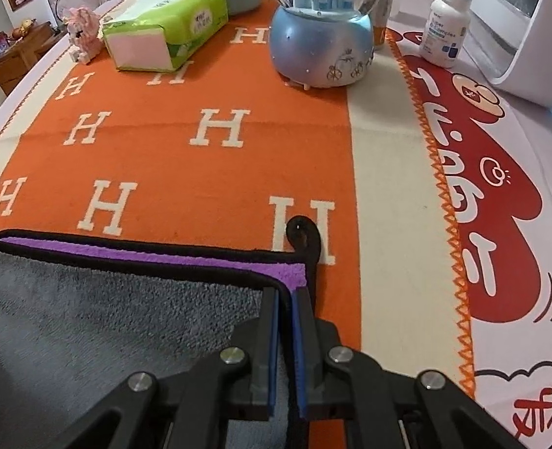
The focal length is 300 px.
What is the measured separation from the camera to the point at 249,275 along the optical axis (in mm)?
160

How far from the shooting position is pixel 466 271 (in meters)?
0.17

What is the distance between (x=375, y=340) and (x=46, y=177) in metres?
0.31

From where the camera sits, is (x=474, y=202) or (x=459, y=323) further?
(x=474, y=202)

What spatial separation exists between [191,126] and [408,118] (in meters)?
0.19

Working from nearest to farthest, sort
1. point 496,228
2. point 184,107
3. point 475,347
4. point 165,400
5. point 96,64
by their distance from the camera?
point 165,400
point 475,347
point 496,228
point 184,107
point 96,64

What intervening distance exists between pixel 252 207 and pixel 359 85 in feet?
0.56

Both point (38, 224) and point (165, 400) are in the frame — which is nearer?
point (165, 400)

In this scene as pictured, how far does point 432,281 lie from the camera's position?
0.17 meters

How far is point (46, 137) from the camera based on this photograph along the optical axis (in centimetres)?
25.3

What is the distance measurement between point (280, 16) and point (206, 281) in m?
0.23

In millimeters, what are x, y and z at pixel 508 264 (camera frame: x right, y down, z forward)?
(174, 32, 174)

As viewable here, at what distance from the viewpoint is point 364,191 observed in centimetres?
20.6

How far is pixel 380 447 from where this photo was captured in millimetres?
44

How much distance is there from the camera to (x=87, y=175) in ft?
0.73

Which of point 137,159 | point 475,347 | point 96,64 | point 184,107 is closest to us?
point 475,347

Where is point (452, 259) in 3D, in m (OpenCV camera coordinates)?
(0.120, 0.025, 0.179)

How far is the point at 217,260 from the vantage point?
17.0 centimetres

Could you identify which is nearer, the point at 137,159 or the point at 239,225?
the point at 239,225

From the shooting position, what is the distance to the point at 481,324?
15.6 centimetres

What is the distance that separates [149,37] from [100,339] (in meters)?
0.28

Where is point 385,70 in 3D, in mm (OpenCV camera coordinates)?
(119, -168, 281)

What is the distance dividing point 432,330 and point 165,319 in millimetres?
157
